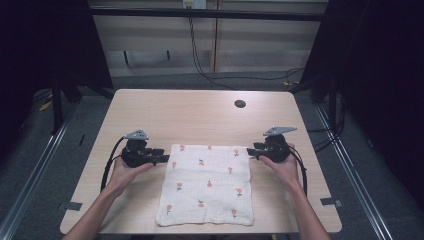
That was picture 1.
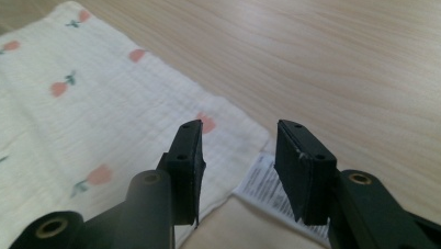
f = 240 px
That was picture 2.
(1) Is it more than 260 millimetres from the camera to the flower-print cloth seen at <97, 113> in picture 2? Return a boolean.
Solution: False
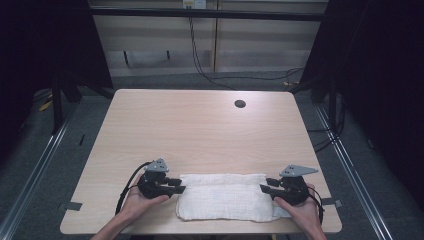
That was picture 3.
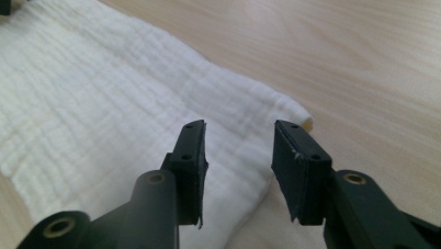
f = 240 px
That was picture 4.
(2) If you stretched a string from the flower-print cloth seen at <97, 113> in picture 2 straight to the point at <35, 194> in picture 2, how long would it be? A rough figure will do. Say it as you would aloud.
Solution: Sixty-eight millimetres.
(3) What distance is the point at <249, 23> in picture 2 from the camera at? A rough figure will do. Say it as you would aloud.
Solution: Two hundred twenty-four millimetres.
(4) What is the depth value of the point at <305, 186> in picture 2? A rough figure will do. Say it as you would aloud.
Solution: Seventy-three millimetres.
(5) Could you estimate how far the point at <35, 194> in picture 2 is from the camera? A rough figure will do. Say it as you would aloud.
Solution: One hundred fifty-five millimetres.
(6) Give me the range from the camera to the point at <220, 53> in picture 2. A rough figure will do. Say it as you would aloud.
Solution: Two hundred seven millimetres.
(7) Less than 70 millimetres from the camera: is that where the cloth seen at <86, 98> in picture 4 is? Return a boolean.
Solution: False
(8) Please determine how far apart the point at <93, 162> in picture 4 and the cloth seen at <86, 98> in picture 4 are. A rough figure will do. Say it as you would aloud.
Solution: Fifty-five millimetres.
